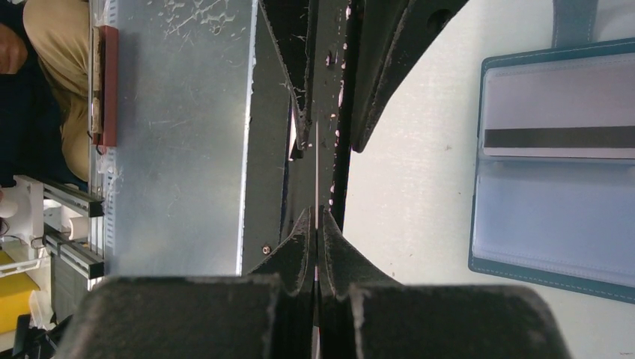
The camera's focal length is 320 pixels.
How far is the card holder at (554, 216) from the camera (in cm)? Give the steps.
Real span ≈ 15.7 cm
Edges: (551, 49), (551, 286)
Span in the image = 286 − 49 = 237 px
Depth = focal length × real span / span in the image = 320 × 15.7 / 237 = 21.2 cm
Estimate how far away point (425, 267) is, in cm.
26.9
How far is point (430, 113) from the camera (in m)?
0.261
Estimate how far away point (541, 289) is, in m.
0.221
